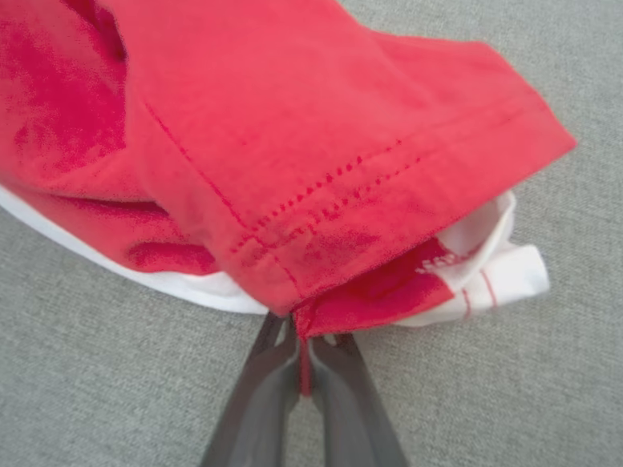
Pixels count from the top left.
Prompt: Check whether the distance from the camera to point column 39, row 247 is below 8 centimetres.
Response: nope

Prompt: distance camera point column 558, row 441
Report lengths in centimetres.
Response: 10.0 centimetres

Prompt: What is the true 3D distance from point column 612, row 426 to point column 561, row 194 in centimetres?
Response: 7.4 centimetres

